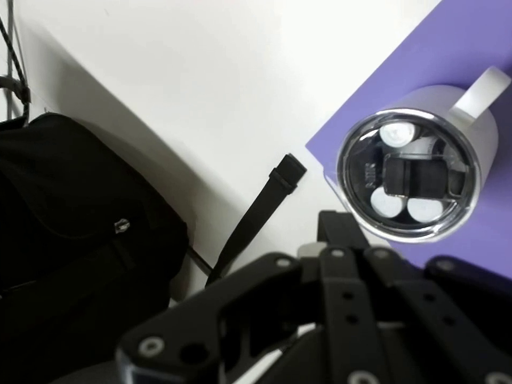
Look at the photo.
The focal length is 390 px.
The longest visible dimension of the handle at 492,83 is 40 millimeters.
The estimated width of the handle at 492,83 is 14 millimeters.
